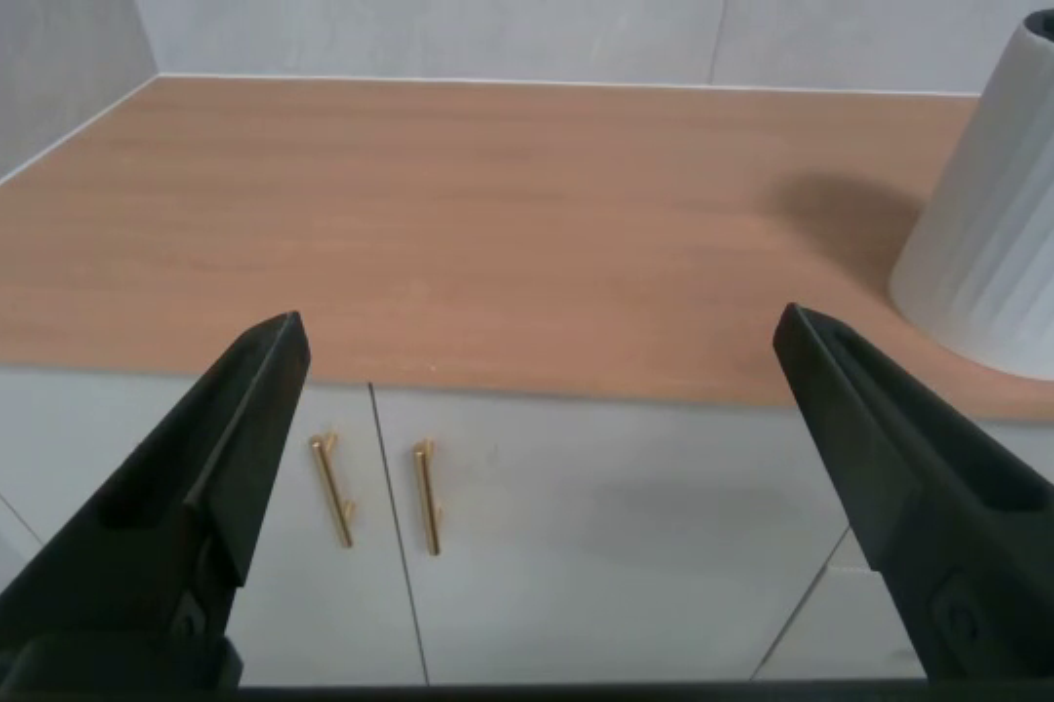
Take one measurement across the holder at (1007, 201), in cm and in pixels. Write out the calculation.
Actual size ≈ 20.5 cm
Endpoints: (1007, 43), (1007, 373)
Size in the image = 373 - 43 = 330 px
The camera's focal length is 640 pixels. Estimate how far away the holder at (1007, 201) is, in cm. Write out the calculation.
Depth = focal length · actual size / size in the image = 640 · 20.5 / 330 = 39.8 cm
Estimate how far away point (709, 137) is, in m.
0.713
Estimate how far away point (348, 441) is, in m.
0.489
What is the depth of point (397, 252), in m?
0.528
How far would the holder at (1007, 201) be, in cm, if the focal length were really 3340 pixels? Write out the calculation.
Depth = focal length · actual size / size in the image = 3340 · 20.5 / 330 = 207.5 cm
